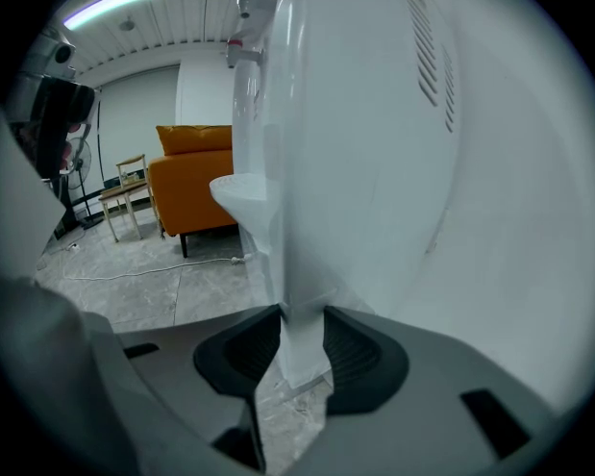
1. Which is farther away in this picture, the orange sofa at pixel (x=187, y=182) or the spot at (x=197, y=264)?
the spot at (x=197, y=264)
2. How far away does the spot at (x=436, y=270) sit from the point where this was shot? Roughly is fine.
approximately 21 cm
3. Depth of the spot at (x=197, y=297) from the viewer? Roughly is fine.
approximately 50 cm
4. What's the camera's distance to the spot at (x=237, y=282)? Roughly is fine.
approximately 60 cm
5. I want to know how far the spot at (x=177, y=193) is from the camera. Roughly is fine.
approximately 57 cm
